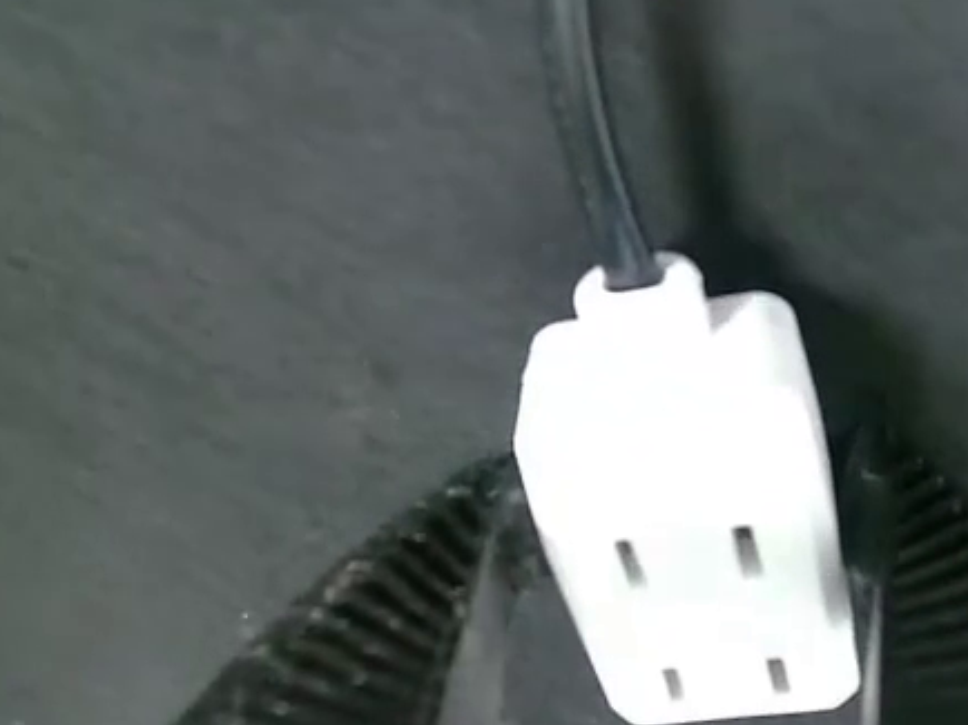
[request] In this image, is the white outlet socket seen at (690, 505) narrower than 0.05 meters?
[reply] Yes
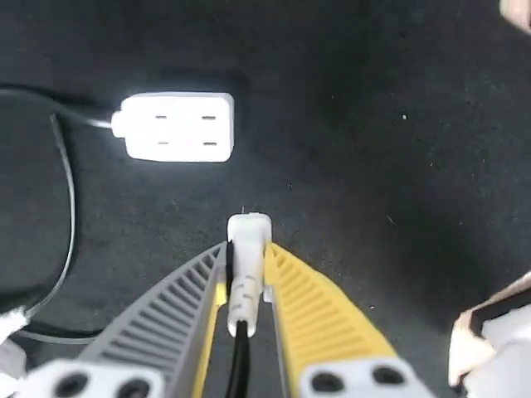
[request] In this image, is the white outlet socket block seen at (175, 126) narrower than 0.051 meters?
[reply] Yes
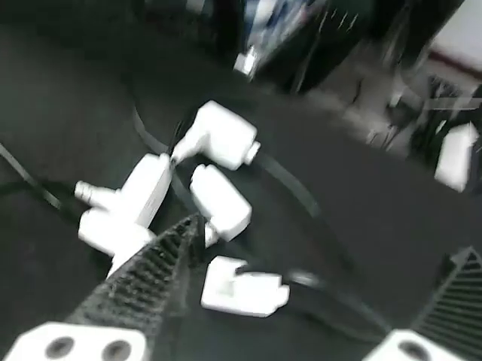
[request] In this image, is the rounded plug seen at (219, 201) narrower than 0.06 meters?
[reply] Yes
